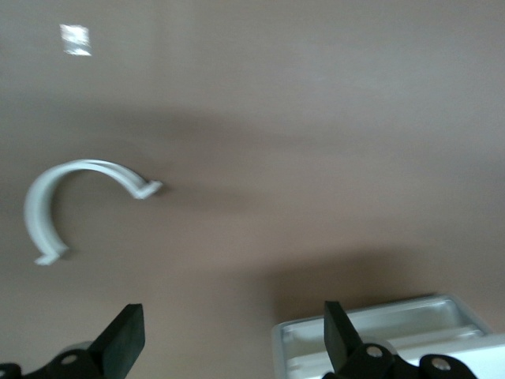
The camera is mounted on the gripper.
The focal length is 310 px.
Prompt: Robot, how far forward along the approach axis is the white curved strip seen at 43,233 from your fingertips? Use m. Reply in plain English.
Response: The white curved strip seen at 43,233 lies ahead of the gripper tips, along the gripper axis, by 0.244 m.

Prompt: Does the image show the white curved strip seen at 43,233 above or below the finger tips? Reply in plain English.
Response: In the image, the white curved strip seen at 43,233 is above the finger tips.

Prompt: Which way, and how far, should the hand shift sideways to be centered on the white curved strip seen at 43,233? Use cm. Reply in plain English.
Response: Compared with the fingertips, the white curved strip seen at 43,233 sits off to the side by 27.6 cm to the left.

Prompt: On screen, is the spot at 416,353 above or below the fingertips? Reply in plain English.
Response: In the picture, the spot at 416,353 is below the fingertips.

